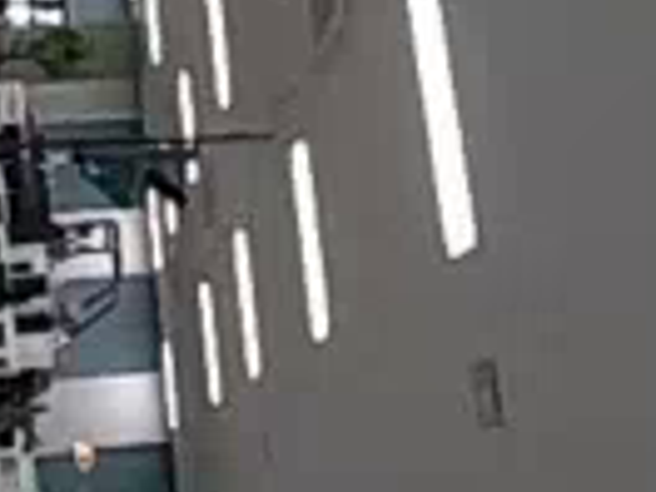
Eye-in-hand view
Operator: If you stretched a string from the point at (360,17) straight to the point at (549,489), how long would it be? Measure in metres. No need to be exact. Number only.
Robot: 2.7
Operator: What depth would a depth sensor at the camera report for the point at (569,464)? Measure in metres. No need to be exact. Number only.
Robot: 3.8
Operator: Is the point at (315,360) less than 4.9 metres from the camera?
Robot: Nope
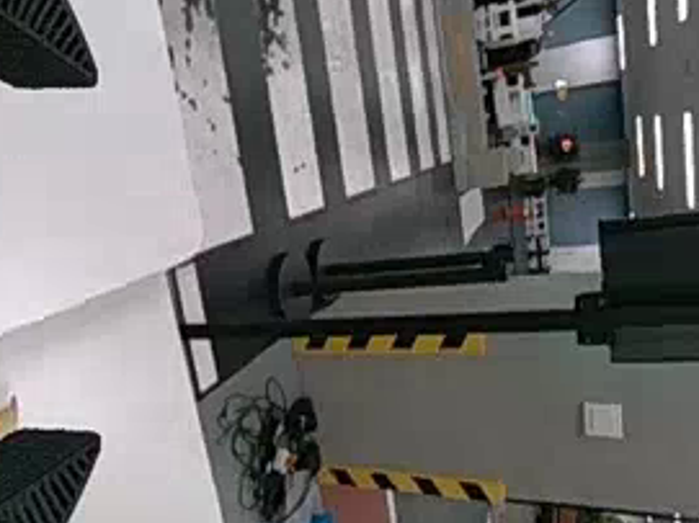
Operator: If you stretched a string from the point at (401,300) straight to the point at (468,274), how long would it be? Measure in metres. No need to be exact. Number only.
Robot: 0.7
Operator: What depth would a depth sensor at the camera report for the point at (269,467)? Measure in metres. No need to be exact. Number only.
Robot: 2.1
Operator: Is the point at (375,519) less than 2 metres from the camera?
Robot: Nope
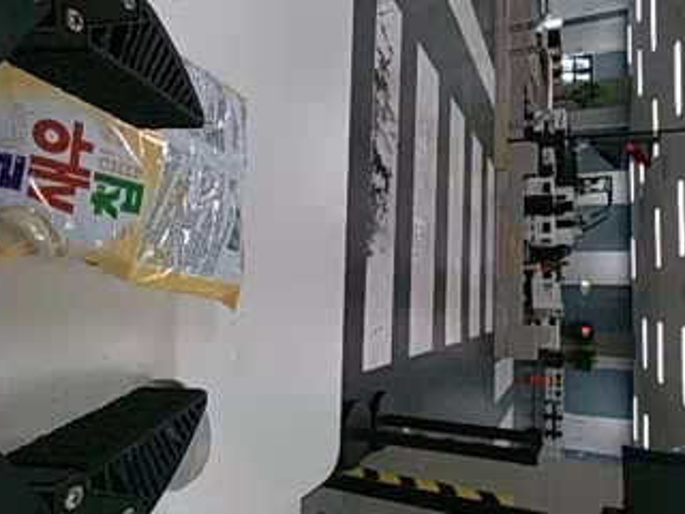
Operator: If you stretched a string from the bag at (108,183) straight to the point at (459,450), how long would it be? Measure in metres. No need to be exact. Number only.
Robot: 2.1
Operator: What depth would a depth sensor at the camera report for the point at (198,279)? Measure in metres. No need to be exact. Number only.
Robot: 0.3
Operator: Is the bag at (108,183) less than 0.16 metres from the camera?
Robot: Nope
